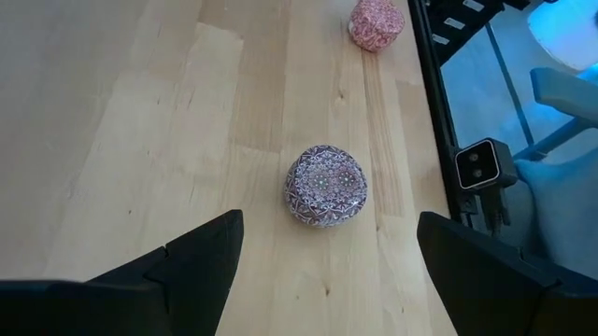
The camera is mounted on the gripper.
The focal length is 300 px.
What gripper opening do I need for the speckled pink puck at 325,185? 6.6 cm
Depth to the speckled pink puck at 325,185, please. 23.3 cm
